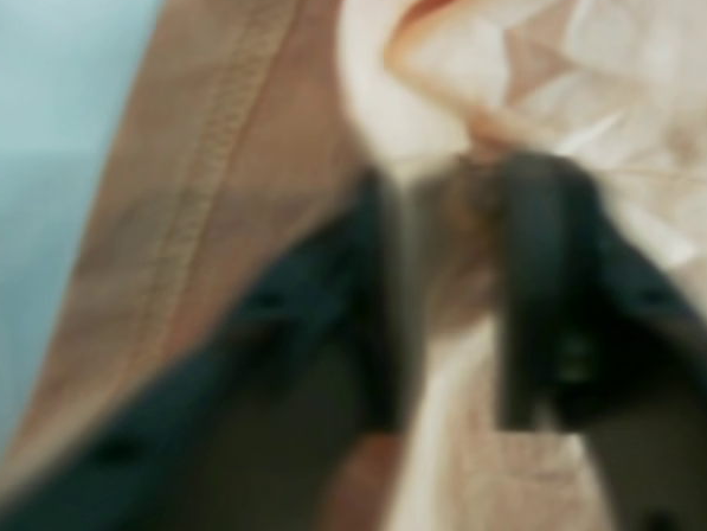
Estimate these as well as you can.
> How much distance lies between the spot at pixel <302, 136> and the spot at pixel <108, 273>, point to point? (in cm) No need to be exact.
4 cm.
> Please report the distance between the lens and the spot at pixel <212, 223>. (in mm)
119 mm.
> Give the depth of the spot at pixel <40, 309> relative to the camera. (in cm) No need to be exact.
12 cm.
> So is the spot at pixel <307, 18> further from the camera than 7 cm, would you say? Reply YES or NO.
YES.
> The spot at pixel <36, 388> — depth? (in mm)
124 mm.
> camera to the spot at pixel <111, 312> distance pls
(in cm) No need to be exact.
12 cm.
